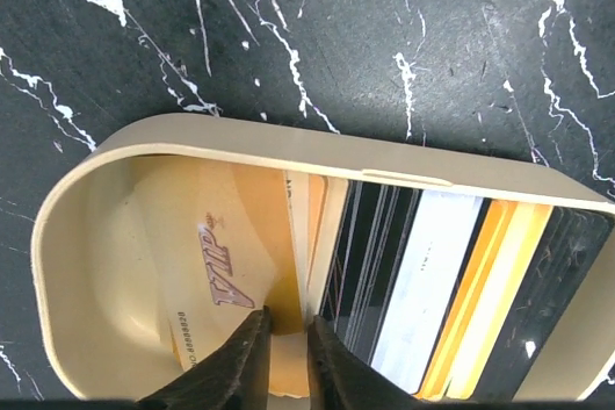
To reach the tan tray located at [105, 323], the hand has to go left.
